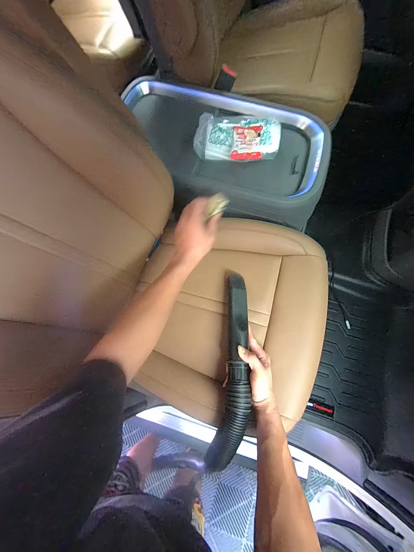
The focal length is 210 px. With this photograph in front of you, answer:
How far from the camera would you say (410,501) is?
572 mm

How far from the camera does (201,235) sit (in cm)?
45.0

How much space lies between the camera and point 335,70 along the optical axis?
67.5 centimetres

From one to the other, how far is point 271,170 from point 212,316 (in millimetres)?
448

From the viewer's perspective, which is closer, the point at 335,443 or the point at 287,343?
the point at 287,343

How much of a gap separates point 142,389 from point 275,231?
509mm

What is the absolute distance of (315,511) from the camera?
829 millimetres

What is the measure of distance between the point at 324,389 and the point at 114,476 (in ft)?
2.32

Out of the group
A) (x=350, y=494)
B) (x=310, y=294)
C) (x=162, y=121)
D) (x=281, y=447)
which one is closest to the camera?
(x=281, y=447)

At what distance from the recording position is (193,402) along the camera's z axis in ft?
1.53

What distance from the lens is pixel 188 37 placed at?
539 mm

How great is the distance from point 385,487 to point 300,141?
3.412 ft

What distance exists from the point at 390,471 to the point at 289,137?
1.02 metres

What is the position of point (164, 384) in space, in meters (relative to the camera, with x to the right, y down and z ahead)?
(-0.094, 0.243, 0.474)

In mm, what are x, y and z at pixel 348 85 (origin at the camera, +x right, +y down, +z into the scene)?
(447, -602, 667)

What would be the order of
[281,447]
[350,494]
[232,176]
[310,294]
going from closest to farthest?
[281,447]
[310,294]
[232,176]
[350,494]

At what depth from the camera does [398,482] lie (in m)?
0.61

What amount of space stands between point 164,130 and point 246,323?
2.233 ft

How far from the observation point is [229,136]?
561 millimetres

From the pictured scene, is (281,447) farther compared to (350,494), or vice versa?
(350,494)

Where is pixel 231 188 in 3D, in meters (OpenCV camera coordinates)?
(0.074, -0.259, 0.628)

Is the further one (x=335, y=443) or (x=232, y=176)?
(x=335, y=443)

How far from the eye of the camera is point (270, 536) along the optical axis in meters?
0.28
